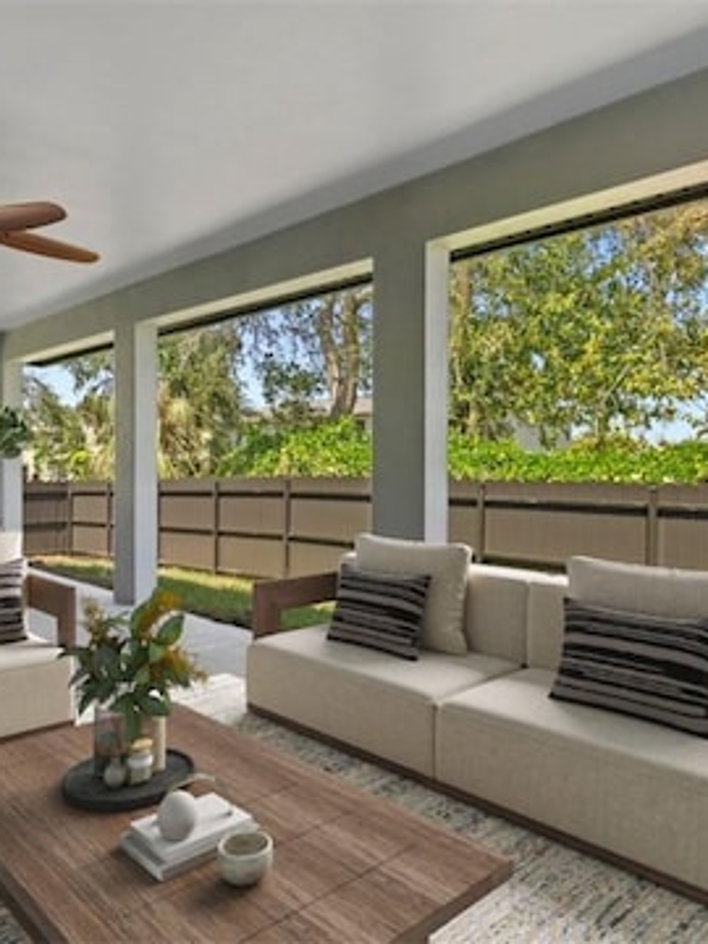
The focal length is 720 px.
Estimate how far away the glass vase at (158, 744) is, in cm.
207.6
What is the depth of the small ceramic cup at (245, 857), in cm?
157.2
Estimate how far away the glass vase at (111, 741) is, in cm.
203.1
